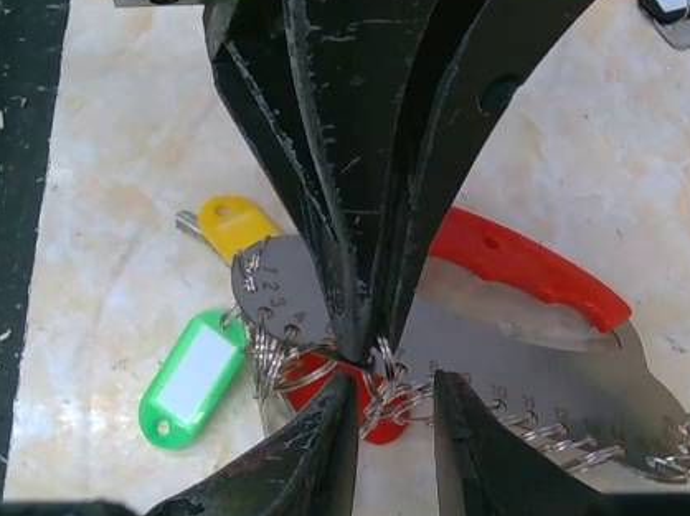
1. In this wrist photo, which way must the red grip at (472, 243) be shifted sideways to sit at the horizontal centre?
[A] right
[B] left
[B]
2. Would the fingertips end up short of the red grip at (472, 243) if the gripper moved forward exactly 110 millimeters?
[A] Yes
[B] No
[B]
